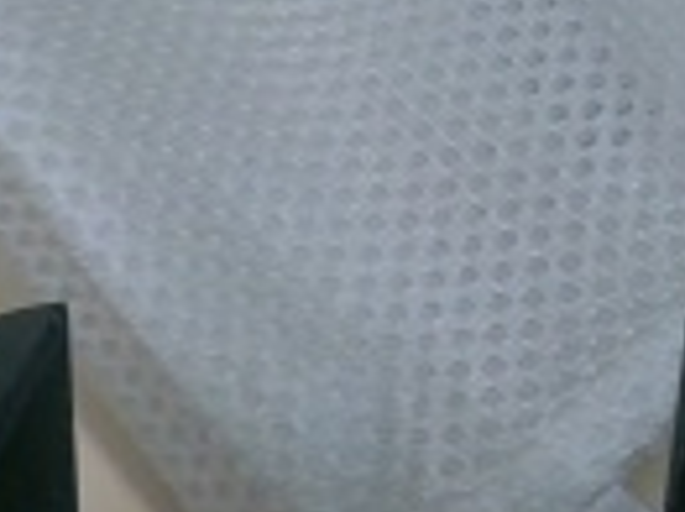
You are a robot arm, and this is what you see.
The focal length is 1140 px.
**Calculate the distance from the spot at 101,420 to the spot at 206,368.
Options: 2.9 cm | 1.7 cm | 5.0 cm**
1.7 cm

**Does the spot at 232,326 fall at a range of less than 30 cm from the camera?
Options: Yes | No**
Yes

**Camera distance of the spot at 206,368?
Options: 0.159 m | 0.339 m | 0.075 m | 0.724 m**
0.159 m

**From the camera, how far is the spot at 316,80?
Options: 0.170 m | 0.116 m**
0.170 m

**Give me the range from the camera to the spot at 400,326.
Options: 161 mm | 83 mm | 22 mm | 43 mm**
161 mm

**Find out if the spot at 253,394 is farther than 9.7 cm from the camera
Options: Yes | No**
Yes

